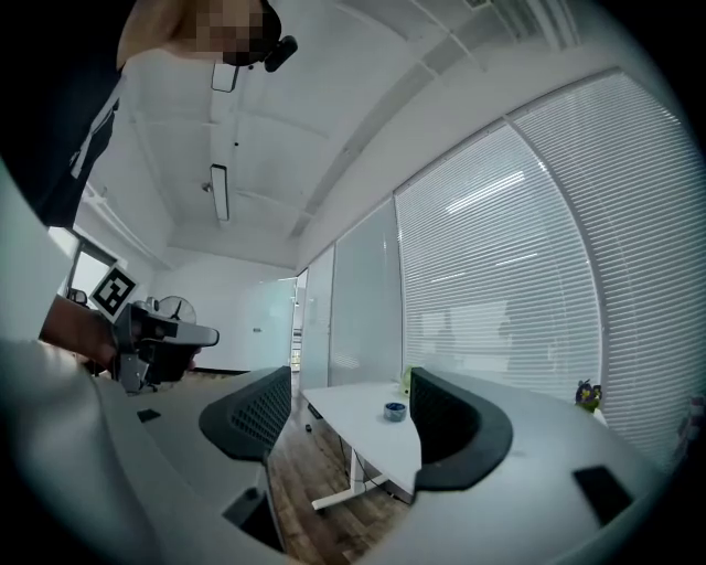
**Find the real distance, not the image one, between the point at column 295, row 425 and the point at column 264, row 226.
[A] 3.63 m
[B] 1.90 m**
[A]

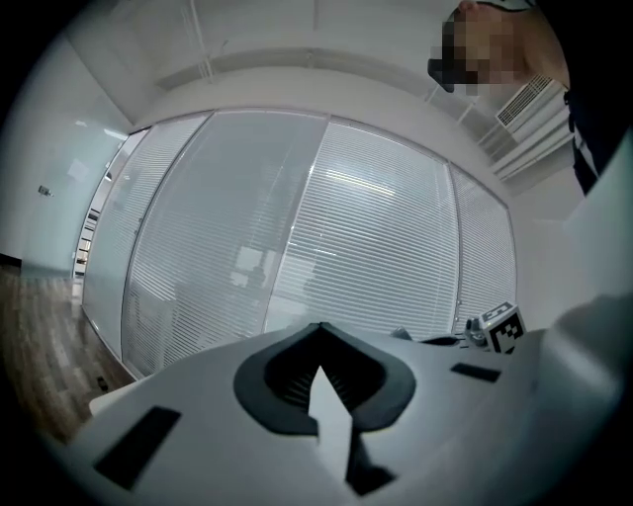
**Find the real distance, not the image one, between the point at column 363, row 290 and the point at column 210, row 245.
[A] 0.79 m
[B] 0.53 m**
[A]

